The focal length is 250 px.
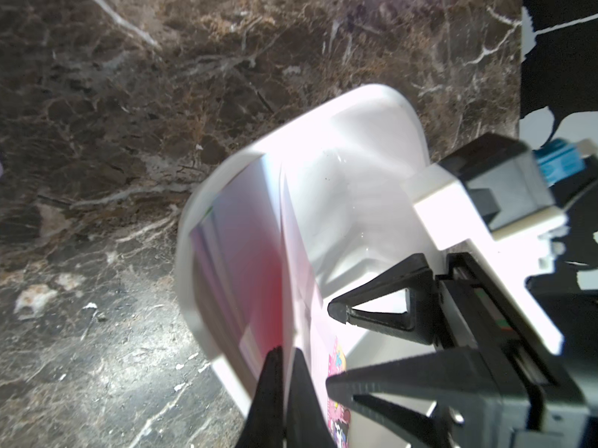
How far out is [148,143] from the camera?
128 millimetres

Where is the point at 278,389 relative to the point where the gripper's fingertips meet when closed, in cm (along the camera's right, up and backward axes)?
(0.2, 0.4, 2.3)

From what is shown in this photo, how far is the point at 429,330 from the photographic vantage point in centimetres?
18.5

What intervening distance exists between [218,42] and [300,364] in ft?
0.531

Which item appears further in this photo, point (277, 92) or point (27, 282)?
point (277, 92)

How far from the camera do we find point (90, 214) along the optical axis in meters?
0.118

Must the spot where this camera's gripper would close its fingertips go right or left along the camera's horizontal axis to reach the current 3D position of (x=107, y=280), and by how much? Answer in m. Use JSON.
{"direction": "left", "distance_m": 0.094}

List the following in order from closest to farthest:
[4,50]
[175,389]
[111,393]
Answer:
[4,50] → [111,393] → [175,389]

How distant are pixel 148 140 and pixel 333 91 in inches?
5.50

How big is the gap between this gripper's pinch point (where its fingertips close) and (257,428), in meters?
0.036

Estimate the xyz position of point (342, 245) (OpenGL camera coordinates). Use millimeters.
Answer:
(35, -16, -216)

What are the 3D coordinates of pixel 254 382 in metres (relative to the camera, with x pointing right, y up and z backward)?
(-0.019, -0.060, -0.103)

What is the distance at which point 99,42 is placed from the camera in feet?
0.362

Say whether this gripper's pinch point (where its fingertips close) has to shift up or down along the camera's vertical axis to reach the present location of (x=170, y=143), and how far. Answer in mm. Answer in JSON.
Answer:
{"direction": "up", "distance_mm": 90}

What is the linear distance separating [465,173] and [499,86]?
0.369 metres

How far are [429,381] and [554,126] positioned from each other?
552mm

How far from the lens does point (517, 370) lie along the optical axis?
11.5cm

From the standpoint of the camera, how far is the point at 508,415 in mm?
104

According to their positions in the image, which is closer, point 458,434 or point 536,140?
point 458,434

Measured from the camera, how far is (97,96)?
11.3 centimetres

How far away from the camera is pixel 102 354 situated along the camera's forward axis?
0.130 metres

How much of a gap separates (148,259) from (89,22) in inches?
4.41

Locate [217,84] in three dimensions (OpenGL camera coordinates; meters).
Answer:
(-0.049, 0.079, -0.145)

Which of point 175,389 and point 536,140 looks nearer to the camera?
point 175,389

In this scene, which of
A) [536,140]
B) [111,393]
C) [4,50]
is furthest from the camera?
[536,140]

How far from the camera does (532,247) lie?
0.382 feet
